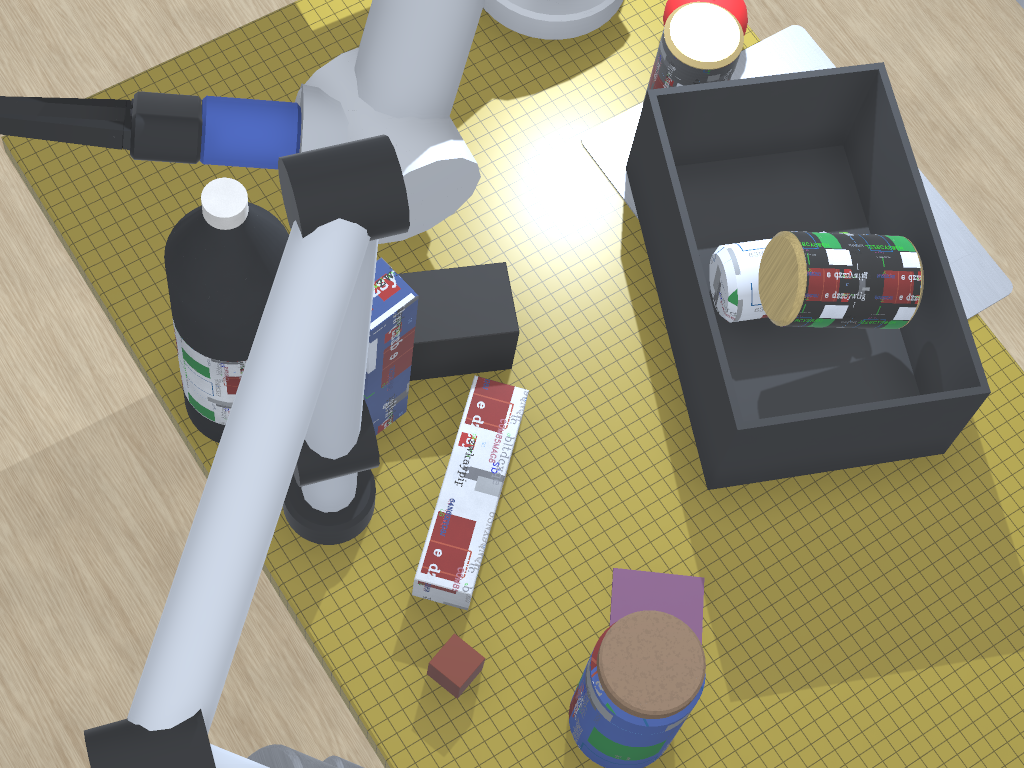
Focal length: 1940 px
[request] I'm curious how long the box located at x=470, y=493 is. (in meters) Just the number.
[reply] 0.18
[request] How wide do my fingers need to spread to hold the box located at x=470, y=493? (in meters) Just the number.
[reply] 0.04
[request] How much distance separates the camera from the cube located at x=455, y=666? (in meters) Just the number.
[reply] 1.43
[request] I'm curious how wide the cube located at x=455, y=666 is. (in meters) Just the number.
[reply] 0.03
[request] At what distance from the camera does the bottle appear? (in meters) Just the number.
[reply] 1.30
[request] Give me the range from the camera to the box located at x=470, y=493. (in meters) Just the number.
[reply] 1.48
